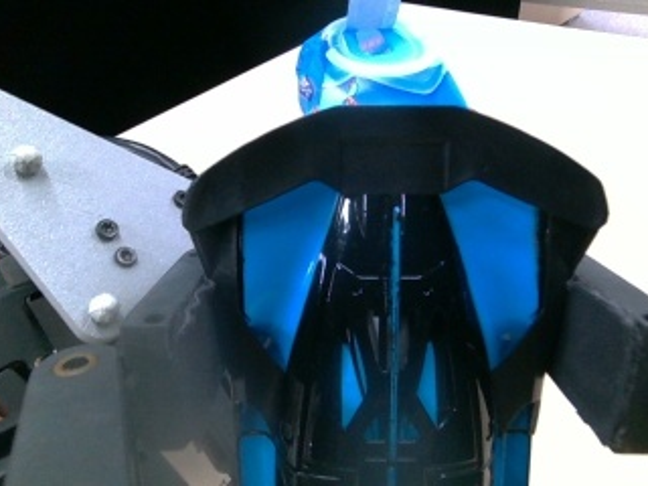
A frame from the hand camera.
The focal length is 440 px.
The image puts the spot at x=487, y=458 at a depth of 7.8 cm.
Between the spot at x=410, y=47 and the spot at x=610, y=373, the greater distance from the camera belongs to the spot at x=410, y=47.
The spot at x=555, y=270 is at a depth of 7.2 cm.
